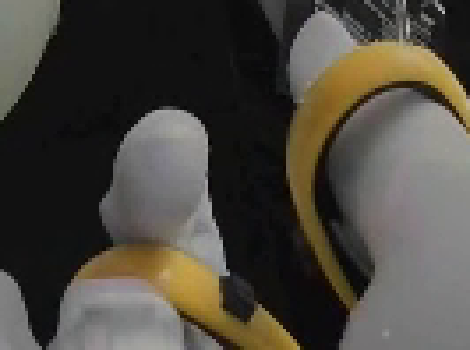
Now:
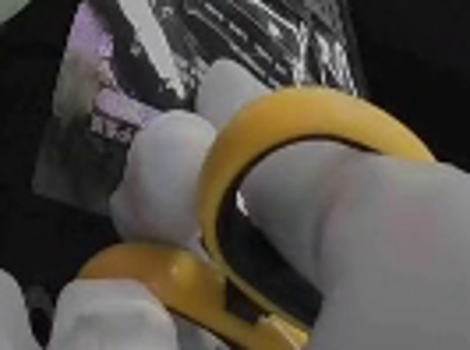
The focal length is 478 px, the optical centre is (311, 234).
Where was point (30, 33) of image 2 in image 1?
[23, 124]
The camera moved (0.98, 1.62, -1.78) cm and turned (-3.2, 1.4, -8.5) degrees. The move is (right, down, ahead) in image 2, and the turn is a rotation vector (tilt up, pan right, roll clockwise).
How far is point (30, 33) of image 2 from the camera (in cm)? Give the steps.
Match in image 1: (23, 124)
Lens distortion: too large to triangulate
Depth by eye ≈ 64.6 cm
